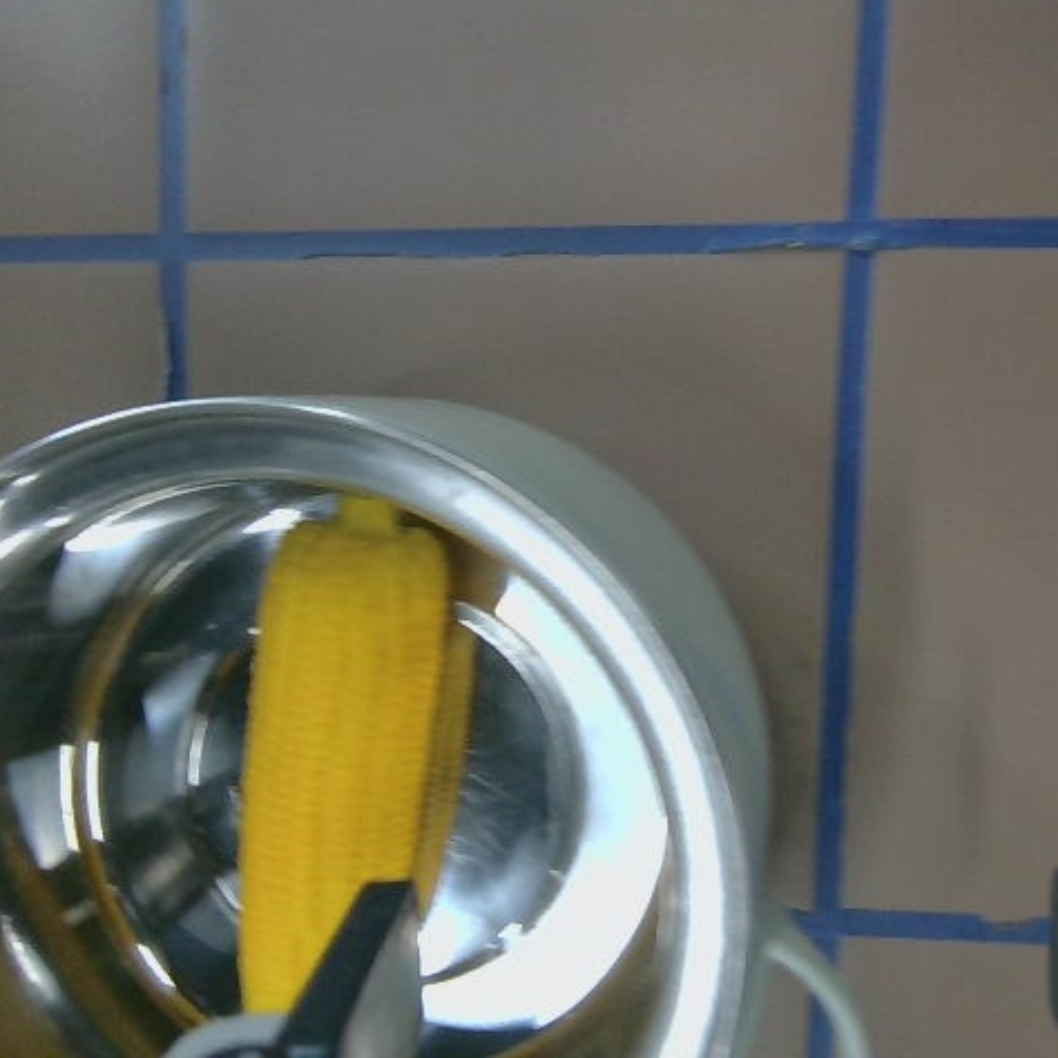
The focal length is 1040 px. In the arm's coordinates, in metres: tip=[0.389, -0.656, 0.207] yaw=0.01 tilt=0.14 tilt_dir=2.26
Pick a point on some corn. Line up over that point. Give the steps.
Corn: pixel (362, 684)
Where the gripper would land: (736, 793)
Offset right in the picture ≈ -0.101 m
Offset up in the picture ≈ 0.018 m
Picture right, in the arm's axes = (cos(yaw), sin(yaw)) = (cos(0.01), sin(0.01)) = (1.000, 0.010)
Picture up, in the arm's axes = (-sin(yaw), cos(yaw)) = (-0.010, 1.000)
Move = offset right · picture right + offset up · picture up = -0.101 · (1.000, 0.010) + 0.018 · (-0.010, 1.000) = (-0.101, 0.017) m
New position = tip + move = (0.389, -0.656) + (-0.101, 0.017) = (0.288, -0.639) m
Distance to move = √((-0.101)² + 0.017²) = 0.102 m
Lined up before the move (within 0.02 m)? 0.102 ≥ 0.02, so no
